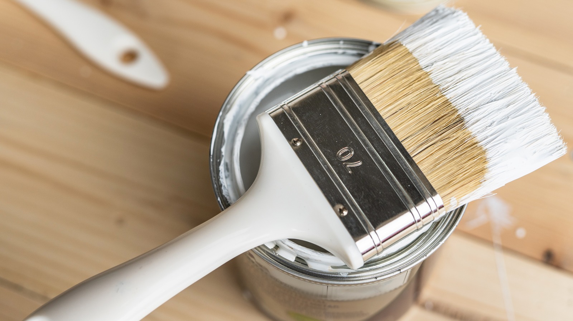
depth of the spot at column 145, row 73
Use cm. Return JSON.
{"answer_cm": 42}
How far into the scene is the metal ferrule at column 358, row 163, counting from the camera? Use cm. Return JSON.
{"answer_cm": 29}
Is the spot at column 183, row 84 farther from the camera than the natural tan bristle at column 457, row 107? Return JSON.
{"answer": true}
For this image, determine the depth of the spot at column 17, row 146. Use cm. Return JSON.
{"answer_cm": 41}
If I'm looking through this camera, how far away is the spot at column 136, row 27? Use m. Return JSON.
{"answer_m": 0.43}
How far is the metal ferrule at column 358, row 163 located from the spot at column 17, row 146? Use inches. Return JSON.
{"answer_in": 9}
